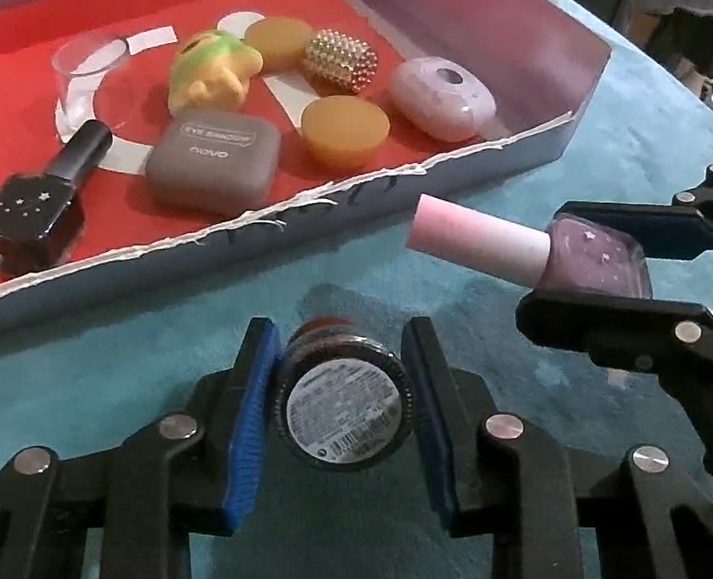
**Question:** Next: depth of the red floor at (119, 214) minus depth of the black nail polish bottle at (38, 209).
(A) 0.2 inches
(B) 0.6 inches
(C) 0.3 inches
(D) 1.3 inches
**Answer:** (D)

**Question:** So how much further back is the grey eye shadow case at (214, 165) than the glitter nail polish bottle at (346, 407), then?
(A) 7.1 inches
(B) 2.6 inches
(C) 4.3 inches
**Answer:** (B)

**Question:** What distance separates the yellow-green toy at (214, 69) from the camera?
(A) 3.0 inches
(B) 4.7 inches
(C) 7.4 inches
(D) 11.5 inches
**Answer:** (C)

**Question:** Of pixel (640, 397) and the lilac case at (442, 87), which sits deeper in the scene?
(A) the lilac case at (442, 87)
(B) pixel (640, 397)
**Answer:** (A)

